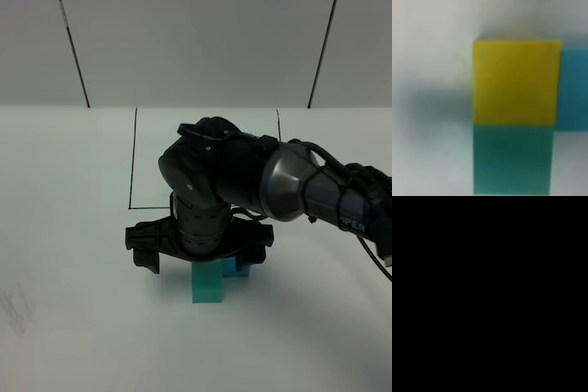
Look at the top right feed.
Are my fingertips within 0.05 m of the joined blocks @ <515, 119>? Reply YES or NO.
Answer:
YES.
